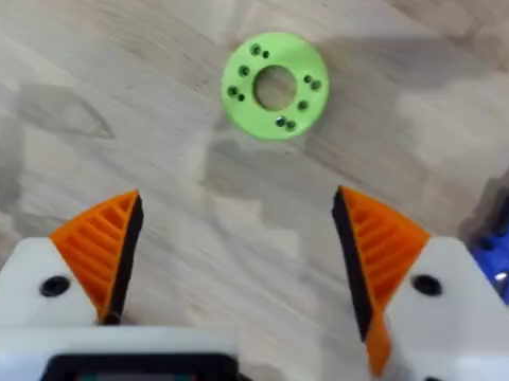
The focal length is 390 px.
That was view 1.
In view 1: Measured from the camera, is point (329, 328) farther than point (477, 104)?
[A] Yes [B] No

A

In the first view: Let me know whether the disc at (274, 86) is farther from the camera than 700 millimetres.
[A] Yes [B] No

B

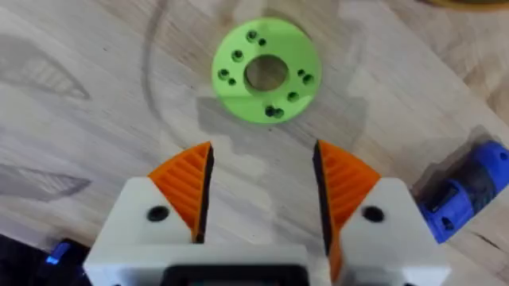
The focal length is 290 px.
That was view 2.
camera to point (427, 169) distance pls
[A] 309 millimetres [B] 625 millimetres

A

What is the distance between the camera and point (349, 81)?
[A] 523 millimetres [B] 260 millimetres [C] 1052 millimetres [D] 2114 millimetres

B

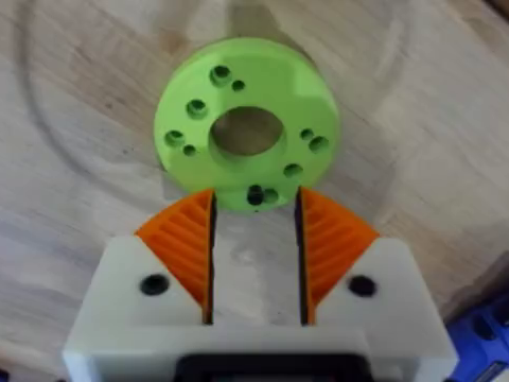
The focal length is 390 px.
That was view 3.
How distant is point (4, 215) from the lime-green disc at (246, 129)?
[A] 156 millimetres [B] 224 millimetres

A

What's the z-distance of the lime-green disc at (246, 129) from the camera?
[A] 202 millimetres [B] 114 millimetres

A

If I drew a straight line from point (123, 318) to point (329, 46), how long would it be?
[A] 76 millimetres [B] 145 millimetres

B

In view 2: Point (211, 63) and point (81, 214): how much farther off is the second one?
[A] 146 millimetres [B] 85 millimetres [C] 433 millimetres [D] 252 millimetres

B

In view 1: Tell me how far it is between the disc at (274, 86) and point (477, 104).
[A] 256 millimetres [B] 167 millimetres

B

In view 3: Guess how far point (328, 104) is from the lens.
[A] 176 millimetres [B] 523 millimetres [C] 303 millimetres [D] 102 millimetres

A

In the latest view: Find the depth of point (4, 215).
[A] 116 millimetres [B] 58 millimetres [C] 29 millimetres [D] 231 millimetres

D

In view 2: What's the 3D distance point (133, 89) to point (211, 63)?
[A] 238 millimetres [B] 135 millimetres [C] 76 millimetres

C

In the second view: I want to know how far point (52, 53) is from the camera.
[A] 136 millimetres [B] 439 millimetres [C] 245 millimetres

C

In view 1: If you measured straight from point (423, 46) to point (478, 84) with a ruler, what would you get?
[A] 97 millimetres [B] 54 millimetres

B

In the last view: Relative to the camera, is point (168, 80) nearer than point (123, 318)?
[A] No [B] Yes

A

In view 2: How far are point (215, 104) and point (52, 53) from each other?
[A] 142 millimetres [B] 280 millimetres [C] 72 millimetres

A

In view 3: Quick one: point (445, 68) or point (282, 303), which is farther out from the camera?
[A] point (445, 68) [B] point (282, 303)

B

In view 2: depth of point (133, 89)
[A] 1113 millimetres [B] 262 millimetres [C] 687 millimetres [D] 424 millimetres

B

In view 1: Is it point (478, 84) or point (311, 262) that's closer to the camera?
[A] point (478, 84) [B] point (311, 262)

A

